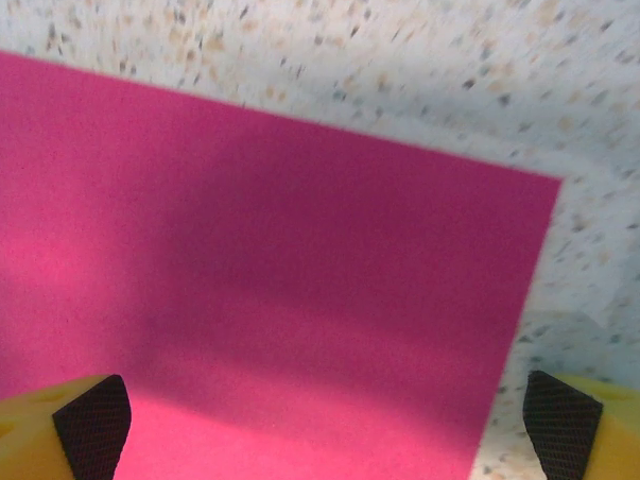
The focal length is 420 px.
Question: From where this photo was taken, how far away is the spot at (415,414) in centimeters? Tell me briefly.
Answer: Around 10 cm.

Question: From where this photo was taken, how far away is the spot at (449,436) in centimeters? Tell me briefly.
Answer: Around 10 cm.

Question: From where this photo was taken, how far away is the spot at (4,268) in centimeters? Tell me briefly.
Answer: Around 12 cm.

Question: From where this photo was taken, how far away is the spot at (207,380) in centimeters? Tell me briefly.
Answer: Around 11 cm.

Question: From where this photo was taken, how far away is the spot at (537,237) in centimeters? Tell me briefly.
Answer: Around 9 cm.

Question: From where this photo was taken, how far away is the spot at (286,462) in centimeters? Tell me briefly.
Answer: Around 11 cm.

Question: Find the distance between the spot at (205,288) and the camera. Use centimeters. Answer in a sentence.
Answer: The camera is 11 cm from the spot at (205,288).

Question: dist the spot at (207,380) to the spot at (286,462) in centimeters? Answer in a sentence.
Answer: The distance is about 3 cm.

